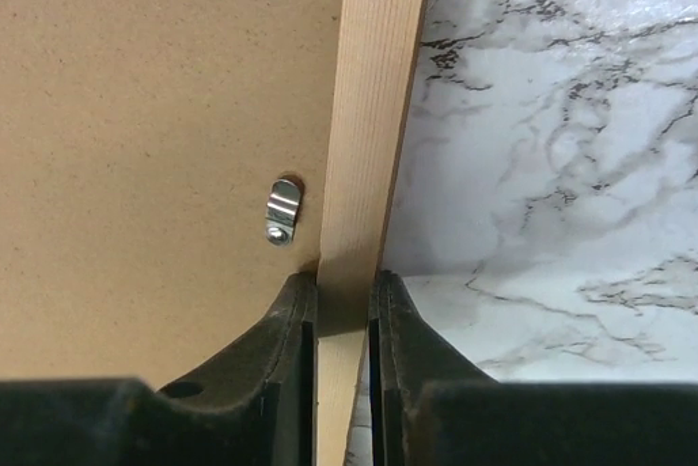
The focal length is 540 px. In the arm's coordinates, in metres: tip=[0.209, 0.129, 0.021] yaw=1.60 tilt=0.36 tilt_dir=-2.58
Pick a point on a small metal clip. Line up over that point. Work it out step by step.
Small metal clip: at (284, 200)
Going straight down, the gripper lands at: (349, 288)
Error right in the picture: about -0.018 m
Error up in the picture: about 0.025 m
Picture right, in the arm's axes = (cos(yaw), sin(yaw)) = (cos(1.60), sin(1.60)) = (-0.029, 1.000)
Picture up, in the arm's axes = (-sin(yaw), cos(yaw)) = (-1.000, -0.029)
Move = error right * picture right + error up * picture up = -0.018 * (-0.029, 1.000) + 0.025 * (-1.000, -0.029) = (-0.024, -0.019) m
Goal = tip + move = (0.209, 0.129) + (-0.024, -0.019) = (0.185, 0.110) m
Distance to move = sqrt((-0.024)^2 + (-0.019)^2) = 0.031 m
Already lined up (within 0.02 m)? 0.031 >= 0.02, so no
